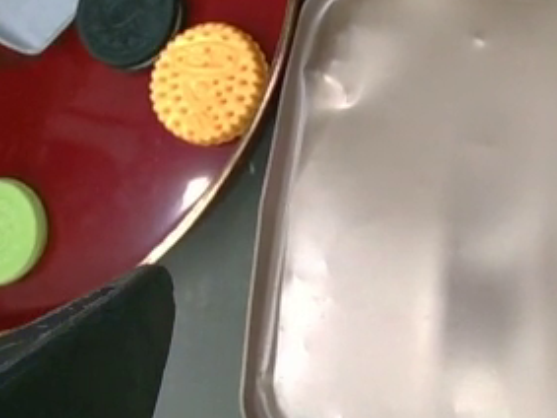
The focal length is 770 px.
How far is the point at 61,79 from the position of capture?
0.348 m

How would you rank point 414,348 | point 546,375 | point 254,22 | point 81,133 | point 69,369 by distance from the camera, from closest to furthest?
point 69,369 < point 546,375 < point 414,348 < point 254,22 < point 81,133

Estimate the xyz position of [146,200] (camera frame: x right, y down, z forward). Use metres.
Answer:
(-0.052, -0.004, 0.326)

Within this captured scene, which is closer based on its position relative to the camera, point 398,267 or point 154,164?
point 398,267

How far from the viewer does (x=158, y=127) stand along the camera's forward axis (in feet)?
1.070

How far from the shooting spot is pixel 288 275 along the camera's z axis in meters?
0.304

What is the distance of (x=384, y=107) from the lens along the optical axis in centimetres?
29.1

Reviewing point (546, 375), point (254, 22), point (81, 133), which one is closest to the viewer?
point (546, 375)

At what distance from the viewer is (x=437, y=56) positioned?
0.929ft

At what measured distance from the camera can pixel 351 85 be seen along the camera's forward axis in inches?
11.69

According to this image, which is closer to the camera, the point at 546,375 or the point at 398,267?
the point at 546,375

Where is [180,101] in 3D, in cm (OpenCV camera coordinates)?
(-3.7, -4.2, 30.7)

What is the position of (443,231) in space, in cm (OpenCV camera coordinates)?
(6.1, 0.8, 27.9)

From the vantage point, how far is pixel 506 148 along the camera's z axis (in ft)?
0.888

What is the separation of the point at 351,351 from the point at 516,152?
0.096m

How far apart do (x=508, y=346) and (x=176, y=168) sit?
14.8 centimetres

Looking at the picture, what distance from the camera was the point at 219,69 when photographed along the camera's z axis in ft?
0.996

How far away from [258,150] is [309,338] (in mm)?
77

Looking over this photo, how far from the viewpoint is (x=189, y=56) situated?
31.0 cm

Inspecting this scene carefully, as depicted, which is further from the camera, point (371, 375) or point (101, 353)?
point (371, 375)

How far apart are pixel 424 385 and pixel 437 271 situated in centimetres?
4.2

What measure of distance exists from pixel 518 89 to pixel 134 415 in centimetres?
19.0

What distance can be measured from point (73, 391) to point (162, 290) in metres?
0.037
